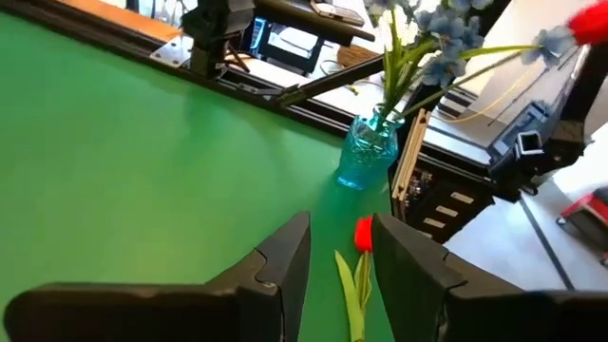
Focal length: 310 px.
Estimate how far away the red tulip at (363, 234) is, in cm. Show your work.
Actual size ~ 4.2 cm
Edges: (363, 218), (363, 252)
Apparent size = 252 - 218 = 34 px
Depth = focal length * actual size / apparent size = 310 * 4.2 / 34 = 38.3 cm
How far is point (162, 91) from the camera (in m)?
0.484
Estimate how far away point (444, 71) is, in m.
0.312
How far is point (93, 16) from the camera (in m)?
0.540
